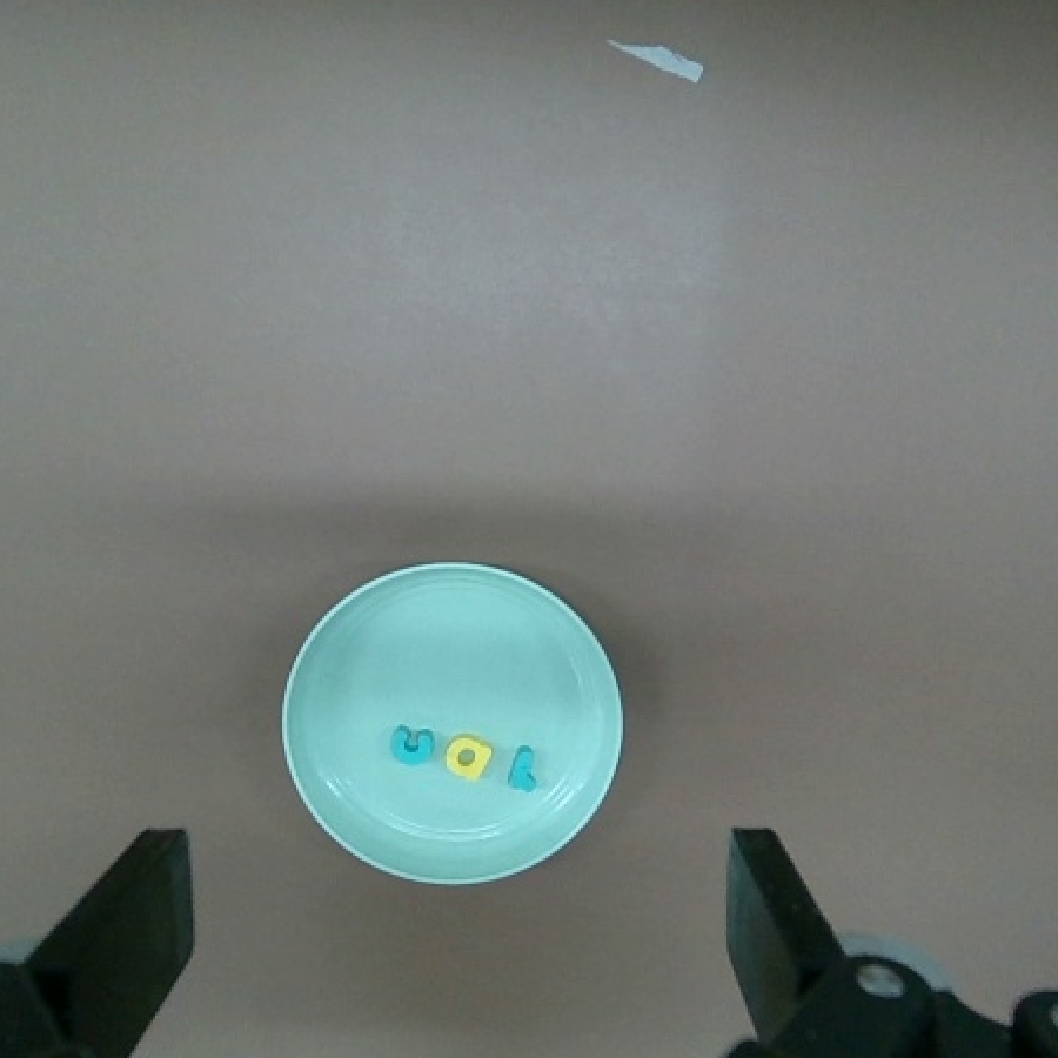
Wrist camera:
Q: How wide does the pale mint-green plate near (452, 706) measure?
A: 19.8cm
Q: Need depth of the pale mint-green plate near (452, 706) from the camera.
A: 55.1cm
